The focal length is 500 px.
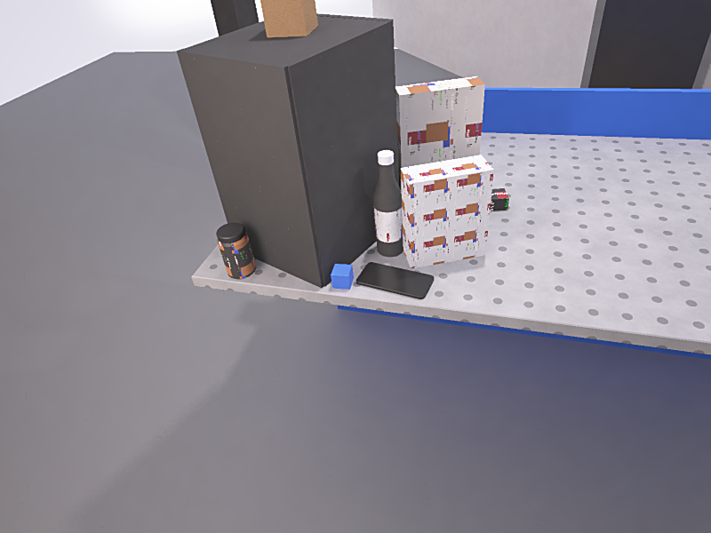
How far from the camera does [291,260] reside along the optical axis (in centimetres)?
103.2

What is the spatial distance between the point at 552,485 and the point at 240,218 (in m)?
1.236

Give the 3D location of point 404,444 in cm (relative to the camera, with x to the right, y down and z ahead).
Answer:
(16.6, 60.0, 166.8)

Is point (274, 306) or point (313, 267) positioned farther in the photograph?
point (274, 306)

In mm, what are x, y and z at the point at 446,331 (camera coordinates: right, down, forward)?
(377, 270, 2051)

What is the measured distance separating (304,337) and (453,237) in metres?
1.216

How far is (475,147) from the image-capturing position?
1.169 metres

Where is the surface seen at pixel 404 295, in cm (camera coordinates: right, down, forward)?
(9.7, 5.7, 97.8)

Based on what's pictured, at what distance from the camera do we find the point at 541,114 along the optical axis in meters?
1.450

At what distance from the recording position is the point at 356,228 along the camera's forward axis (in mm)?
1049

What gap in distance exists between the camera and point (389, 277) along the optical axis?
101.6 centimetres

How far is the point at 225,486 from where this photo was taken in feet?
5.272

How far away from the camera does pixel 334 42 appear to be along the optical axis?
83.5cm

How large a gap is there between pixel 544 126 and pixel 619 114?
19.9cm

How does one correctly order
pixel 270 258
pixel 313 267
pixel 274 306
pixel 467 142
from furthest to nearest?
1. pixel 274 306
2. pixel 467 142
3. pixel 270 258
4. pixel 313 267

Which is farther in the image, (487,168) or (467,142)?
(467,142)

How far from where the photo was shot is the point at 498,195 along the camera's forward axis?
1.176m

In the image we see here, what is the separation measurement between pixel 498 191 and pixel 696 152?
23.45 inches

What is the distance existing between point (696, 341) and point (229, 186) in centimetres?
90.1

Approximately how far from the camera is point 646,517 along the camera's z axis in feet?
4.666

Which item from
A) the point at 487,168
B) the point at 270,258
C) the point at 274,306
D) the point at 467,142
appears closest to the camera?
the point at 487,168

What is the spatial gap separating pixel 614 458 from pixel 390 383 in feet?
2.523
